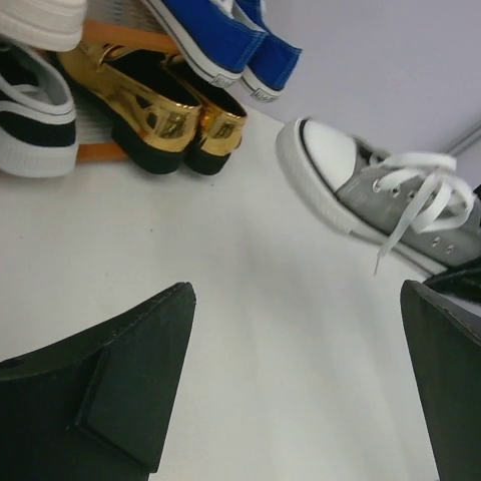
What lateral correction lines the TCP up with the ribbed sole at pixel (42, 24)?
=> left 19.1 centimetres
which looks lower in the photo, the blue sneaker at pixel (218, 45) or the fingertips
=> the fingertips
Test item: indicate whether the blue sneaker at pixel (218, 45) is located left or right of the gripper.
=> left
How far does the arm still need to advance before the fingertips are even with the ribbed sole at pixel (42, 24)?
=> 22.6 centimetres
